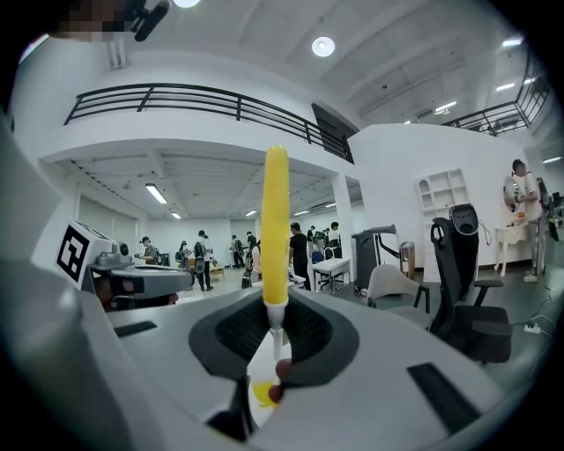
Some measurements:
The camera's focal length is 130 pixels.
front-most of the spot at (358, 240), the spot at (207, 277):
The spot at (358, 240).
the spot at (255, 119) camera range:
1.95 m.
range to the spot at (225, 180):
2.91 m.
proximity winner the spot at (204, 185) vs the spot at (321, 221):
The spot at (204, 185).
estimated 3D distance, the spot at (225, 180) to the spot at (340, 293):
3.40 m.
